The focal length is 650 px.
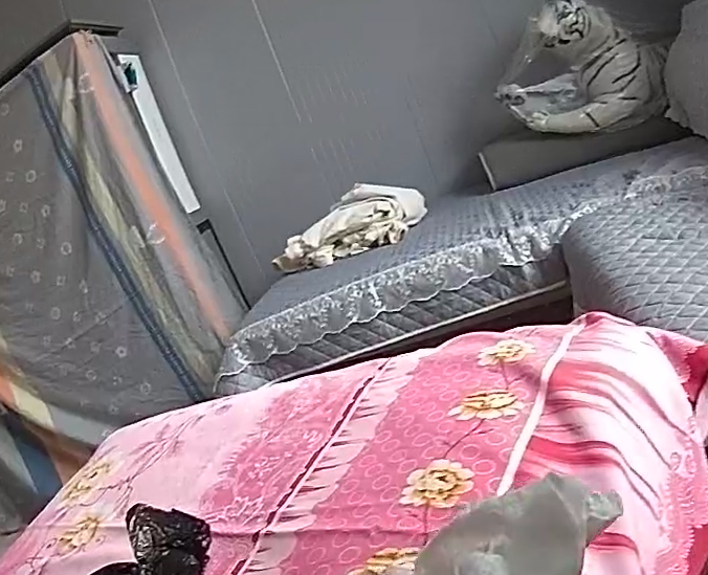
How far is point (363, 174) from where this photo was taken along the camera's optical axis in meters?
2.537

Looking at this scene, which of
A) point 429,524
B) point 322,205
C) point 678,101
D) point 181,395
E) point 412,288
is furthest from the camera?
point 322,205

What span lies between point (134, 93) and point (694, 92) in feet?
6.531

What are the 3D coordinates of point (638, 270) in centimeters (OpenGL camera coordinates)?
(45.0, 3.7, -96.4)

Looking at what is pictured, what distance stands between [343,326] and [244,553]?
121.0cm

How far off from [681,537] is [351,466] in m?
0.255

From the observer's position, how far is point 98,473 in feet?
2.590

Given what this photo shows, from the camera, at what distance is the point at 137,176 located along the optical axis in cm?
217.2

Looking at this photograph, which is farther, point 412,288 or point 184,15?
point 184,15

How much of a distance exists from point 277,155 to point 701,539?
2354 millimetres

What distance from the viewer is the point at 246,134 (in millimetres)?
2566

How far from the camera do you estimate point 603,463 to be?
384mm

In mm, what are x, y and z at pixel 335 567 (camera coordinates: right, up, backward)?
(-16, -166, -365)

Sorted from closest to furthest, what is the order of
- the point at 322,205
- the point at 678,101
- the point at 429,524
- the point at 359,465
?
the point at 429,524, the point at 359,465, the point at 678,101, the point at 322,205

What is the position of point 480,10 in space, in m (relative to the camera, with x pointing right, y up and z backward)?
(0.419, 1.078, -2.294)

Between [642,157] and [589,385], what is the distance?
1672 mm

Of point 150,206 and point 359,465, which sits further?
point 150,206

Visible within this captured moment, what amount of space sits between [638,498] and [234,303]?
6.820ft

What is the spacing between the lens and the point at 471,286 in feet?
5.093

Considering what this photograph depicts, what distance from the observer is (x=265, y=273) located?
8.865ft

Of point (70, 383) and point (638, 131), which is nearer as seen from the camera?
point (638, 131)

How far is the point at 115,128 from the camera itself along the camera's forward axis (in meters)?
2.130

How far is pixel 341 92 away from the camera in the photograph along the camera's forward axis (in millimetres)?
2465
